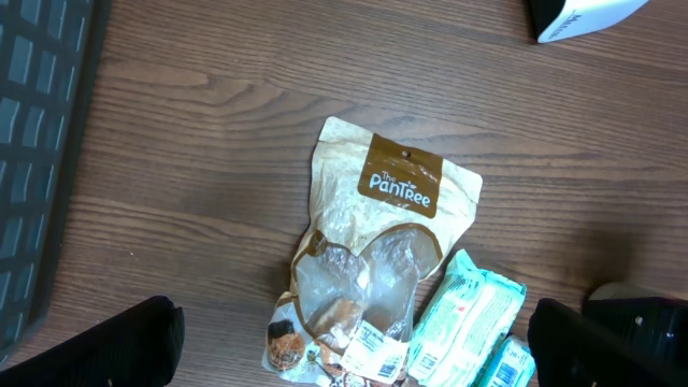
(1) What's the distance to the spot at <19, 352> from the camera position?
Solution: 29.5 centimeters
(2) What's the distance to the spot at <33, 54> from the camera position?
Solution: 21.0 centimeters
(3) What's the distance to the spot at <402, 79> from the camera position?
Solution: 31.9 centimeters
(4) What's the distance to the spot at <663, 82> from the camera position?
Solution: 34.2 centimeters
